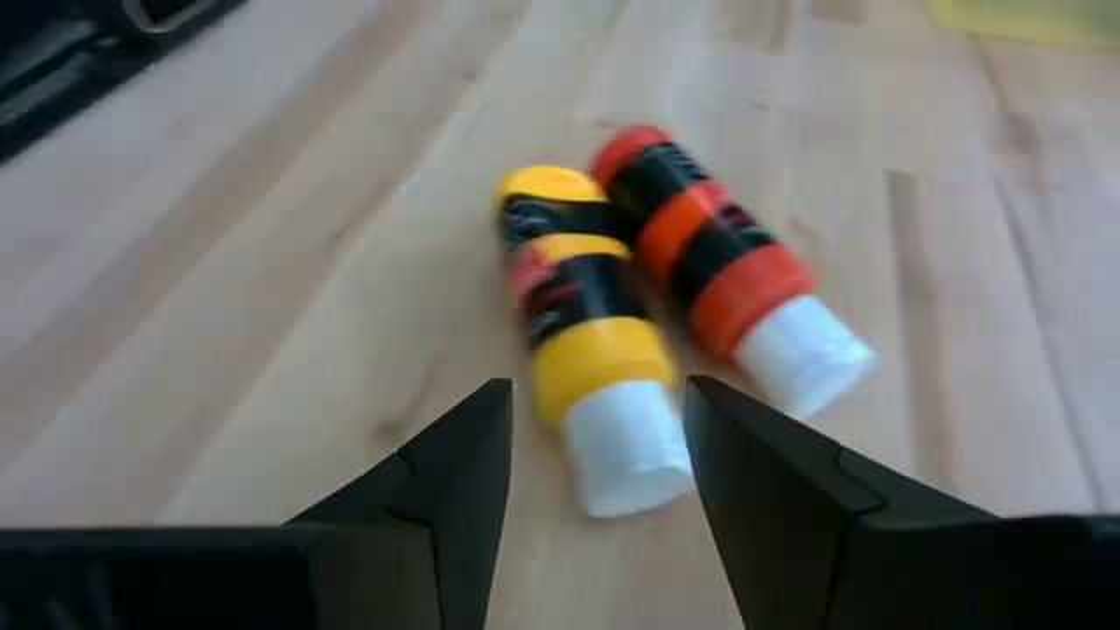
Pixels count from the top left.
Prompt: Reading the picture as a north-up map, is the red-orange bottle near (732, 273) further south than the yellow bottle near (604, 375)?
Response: No

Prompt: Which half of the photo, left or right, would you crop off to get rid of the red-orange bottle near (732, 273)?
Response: Right

